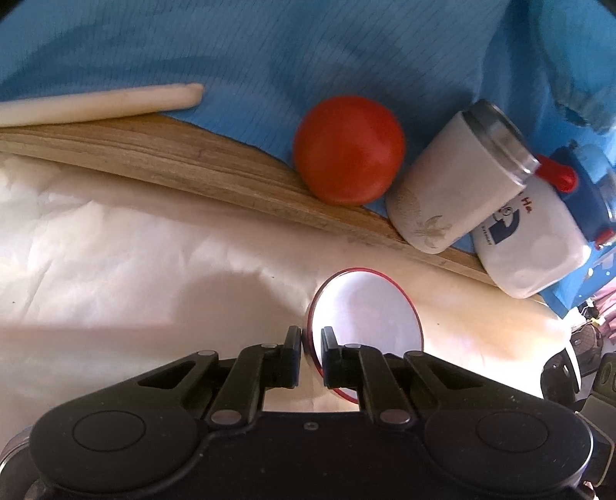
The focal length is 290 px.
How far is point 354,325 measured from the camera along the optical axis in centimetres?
17.3

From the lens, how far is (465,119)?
141mm

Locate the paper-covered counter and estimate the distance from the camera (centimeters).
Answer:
(116, 269), 16.8 centimeters

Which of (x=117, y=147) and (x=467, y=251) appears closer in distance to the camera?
(x=117, y=147)

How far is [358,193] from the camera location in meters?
0.173

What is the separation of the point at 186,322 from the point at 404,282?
0.191 metres

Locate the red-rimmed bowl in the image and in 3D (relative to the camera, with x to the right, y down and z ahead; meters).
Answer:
(366,312), at (0.035, 0.030, 0.178)

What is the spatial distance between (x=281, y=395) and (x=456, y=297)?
0.196 m

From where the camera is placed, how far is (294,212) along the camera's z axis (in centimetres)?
18.1

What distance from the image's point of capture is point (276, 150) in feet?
0.614

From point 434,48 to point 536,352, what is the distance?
1.190ft

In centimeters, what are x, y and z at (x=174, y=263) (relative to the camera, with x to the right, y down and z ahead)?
(-9.7, -0.1, 18.9)

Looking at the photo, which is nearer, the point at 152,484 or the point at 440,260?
the point at 152,484

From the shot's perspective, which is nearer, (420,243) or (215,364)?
(215,364)

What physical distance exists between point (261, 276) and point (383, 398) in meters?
0.156

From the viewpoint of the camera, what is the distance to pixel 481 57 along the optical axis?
118 mm

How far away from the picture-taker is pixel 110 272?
16.5 centimetres

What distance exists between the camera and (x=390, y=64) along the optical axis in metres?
0.144

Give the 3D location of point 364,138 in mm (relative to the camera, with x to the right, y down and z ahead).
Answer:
(30, -71, 150)
